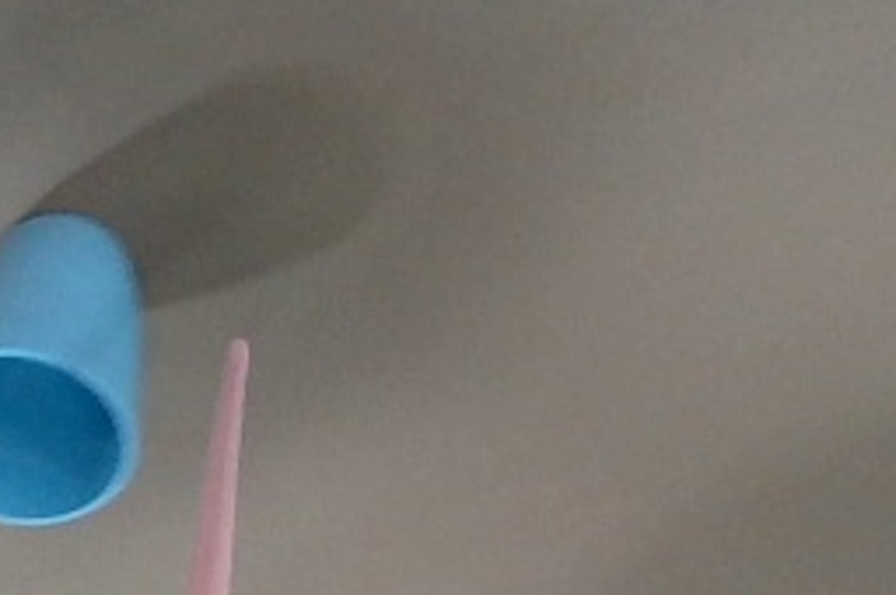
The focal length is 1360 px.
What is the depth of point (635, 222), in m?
0.510
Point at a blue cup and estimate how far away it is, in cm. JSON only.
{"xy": [19, 421], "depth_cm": 49.4}
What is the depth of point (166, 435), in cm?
58.2
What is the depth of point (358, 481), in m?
0.596
